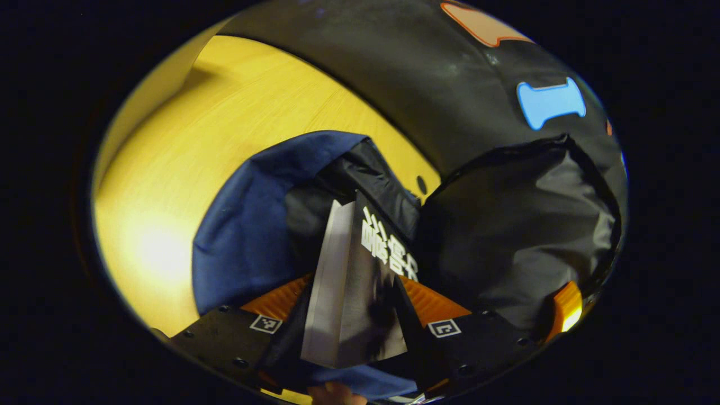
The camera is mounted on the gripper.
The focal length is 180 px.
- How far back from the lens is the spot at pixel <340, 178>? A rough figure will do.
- around 18 centimetres
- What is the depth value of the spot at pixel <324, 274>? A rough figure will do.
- around 11 centimetres
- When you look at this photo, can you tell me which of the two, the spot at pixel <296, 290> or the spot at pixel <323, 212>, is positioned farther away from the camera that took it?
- the spot at pixel <323, 212>
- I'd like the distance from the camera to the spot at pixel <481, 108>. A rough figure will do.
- around 25 centimetres
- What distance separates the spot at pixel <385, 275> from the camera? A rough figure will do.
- around 13 centimetres
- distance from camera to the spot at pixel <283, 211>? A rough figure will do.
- around 15 centimetres
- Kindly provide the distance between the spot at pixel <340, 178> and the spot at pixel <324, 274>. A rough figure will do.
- around 11 centimetres
